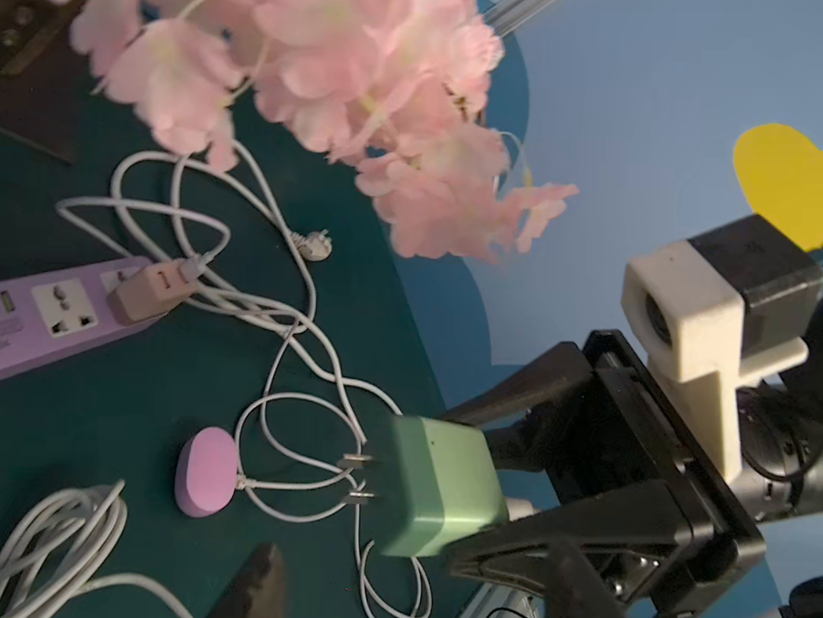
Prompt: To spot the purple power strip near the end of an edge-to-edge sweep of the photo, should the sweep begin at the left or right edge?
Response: Right.

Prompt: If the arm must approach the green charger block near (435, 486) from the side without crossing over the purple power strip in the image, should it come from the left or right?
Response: Right.

